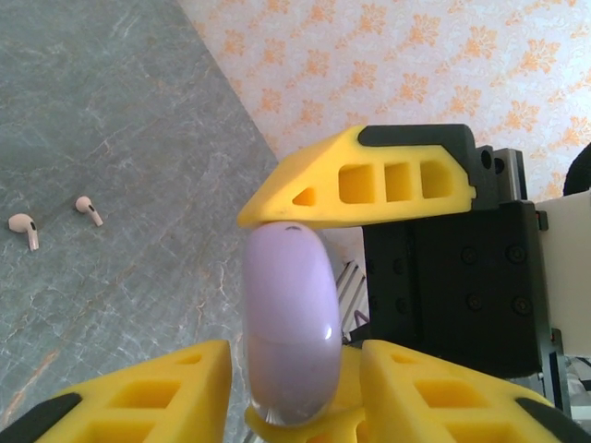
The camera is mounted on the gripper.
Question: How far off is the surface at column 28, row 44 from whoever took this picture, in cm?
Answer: 39.6 cm.

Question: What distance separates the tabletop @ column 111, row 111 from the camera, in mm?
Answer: 447 mm.

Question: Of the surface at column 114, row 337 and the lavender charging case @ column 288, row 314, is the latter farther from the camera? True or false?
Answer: False.

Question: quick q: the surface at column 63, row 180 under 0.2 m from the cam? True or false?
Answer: False.

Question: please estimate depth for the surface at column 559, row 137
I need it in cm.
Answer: 59.4 cm.

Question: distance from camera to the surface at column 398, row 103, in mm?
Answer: 670 mm.

